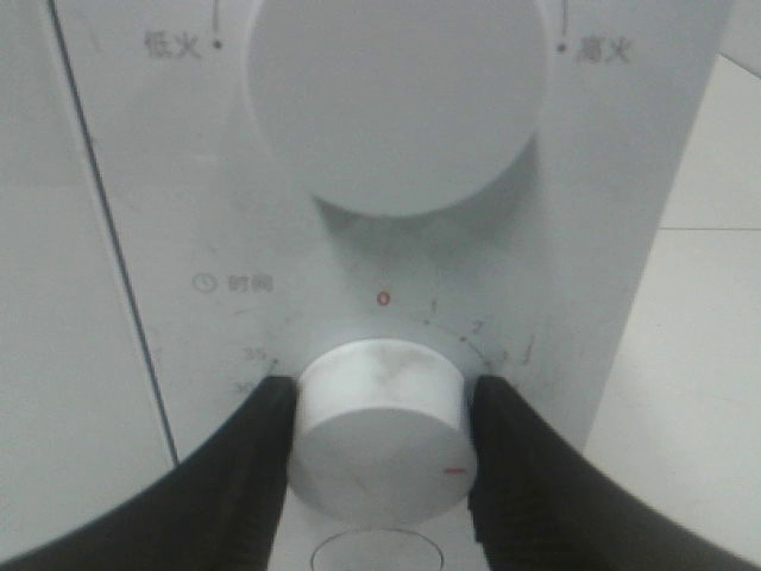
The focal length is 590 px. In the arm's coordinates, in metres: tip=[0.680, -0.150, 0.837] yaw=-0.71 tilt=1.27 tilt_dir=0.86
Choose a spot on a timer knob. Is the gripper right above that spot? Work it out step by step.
Timer knob: pixel (381, 457)
Going straight down, the gripper lands at: (382, 418)
Offset right in the image ≈ 0.000 m
Offset up in the image ≈ -0.012 m
Image right, in the arm's axes = (cos(yaw), sin(yaw)) = (cos(-0.71), sin(-0.71)) = (0.758, -0.652)
Image up, in the arm's axes = (-sin(yaw), cos(yaw)) = (0.652, 0.758)
Move = offset right × image right + offset up × image up = 0.000 × (0.758, -0.652) + (-0.012) × (0.652, 0.758) = (-0.008, -0.009) m
New position = tip + move = (0.680, -0.150) + (-0.008, -0.009) = (0.672, -0.159) m
Length of the move = √((-0.008)² + (-0.009)²) = 0.012 m
Lined up (within 0.02 m)? 0.012 < 0.02, so yes
